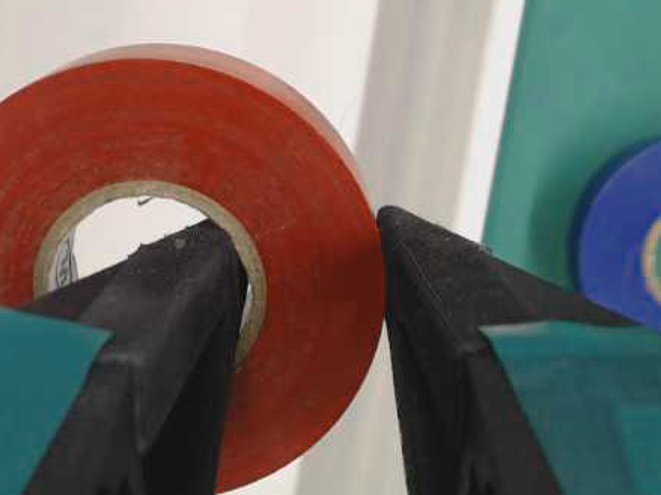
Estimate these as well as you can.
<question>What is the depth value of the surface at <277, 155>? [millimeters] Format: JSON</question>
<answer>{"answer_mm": 138}</answer>
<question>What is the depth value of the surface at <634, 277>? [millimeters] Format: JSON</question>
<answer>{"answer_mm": 298}</answer>
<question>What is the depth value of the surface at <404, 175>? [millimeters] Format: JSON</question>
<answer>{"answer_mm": 314}</answer>
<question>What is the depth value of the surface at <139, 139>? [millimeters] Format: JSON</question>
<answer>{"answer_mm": 137}</answer>
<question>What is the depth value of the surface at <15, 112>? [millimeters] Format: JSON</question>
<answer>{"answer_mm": 135}</answer>
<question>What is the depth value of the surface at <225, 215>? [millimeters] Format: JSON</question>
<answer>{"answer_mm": 142}</answer>
